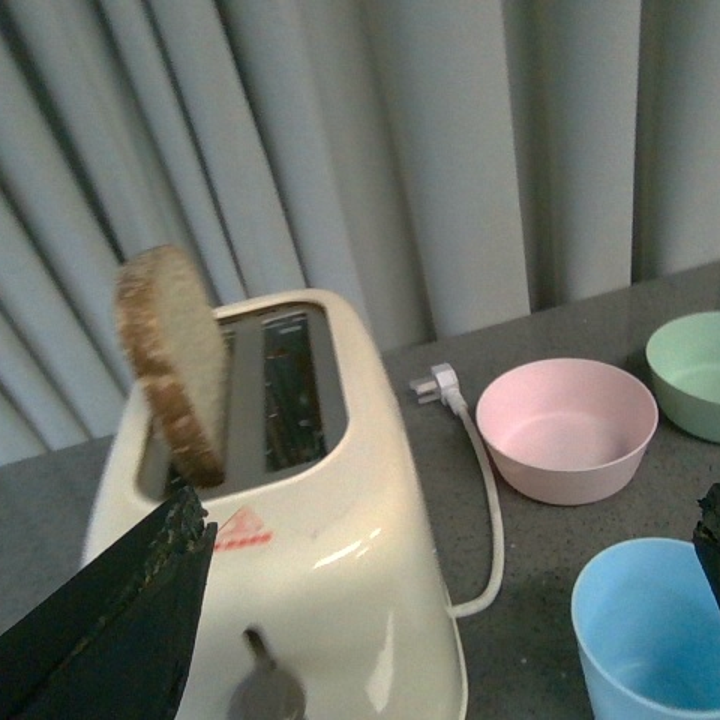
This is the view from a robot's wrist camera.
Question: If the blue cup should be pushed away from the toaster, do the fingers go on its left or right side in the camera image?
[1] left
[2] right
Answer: 1

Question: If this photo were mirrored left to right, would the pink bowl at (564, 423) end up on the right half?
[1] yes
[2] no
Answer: 2

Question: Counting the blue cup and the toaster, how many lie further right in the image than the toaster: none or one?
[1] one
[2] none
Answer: 1

